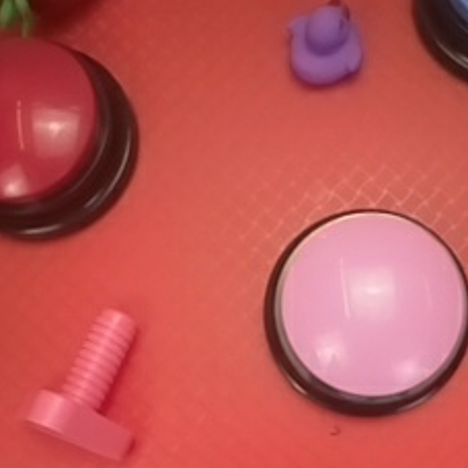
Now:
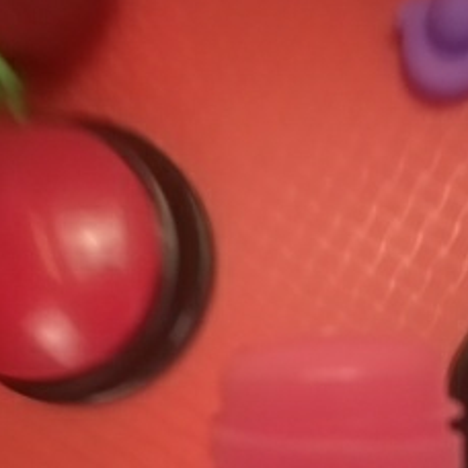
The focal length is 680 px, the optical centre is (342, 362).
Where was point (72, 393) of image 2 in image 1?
[14, 228]
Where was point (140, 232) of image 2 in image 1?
[84, 118]
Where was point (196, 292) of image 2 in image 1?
[115, 175]
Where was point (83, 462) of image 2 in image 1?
[9, 283]
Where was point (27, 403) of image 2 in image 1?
out of view
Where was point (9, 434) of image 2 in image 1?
out of view
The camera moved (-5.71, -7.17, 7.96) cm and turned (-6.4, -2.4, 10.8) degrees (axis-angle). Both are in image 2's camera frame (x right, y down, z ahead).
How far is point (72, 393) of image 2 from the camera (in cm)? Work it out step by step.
Match in image 1: (14, 228)
Lens distortion: too large to triangulate
Depth ≈ 19.4 cm
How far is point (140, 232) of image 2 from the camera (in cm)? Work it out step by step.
Match in image 1: (84, 118)
Lens distortion: too large to triangulate
Depth ≈ 17.8 cm
